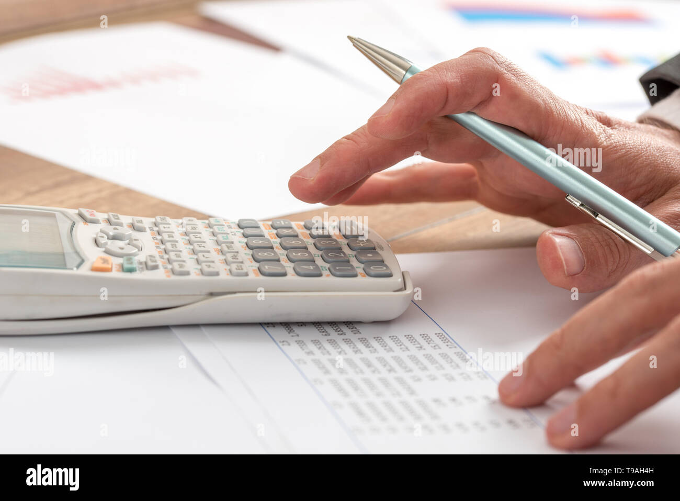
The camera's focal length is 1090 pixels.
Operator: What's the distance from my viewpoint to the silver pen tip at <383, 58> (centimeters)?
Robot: 32.3 cm.
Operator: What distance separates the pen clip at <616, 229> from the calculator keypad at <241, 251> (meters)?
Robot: 0.103 m.
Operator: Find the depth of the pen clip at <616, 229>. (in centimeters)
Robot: 29.9 cm.
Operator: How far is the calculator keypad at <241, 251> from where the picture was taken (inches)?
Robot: 11.7 in.
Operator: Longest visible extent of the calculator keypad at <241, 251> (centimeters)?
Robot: 8.2 cm.
